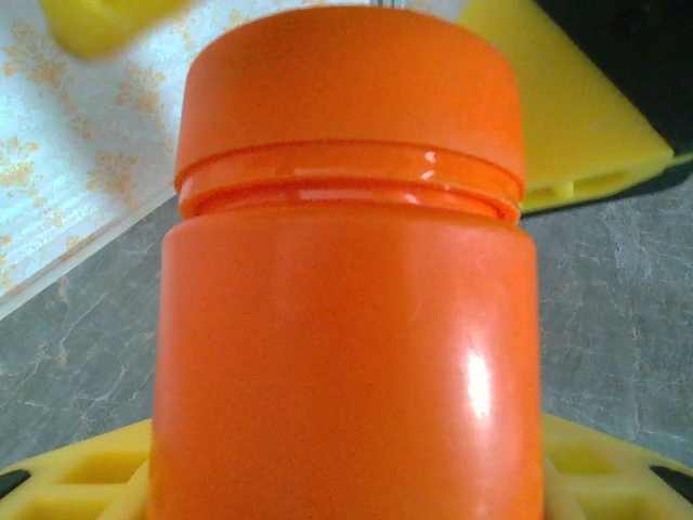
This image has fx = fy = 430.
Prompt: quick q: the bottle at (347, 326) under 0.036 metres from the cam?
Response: no

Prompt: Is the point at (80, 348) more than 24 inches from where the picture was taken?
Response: no

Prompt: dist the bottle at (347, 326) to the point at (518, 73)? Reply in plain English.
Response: The bottle at (347, 326) and the point at (518, 73) sit about 75 millimetres from each other.

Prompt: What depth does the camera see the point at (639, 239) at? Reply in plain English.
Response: The point at (639, 239) is at a depth of 384 millimetres.

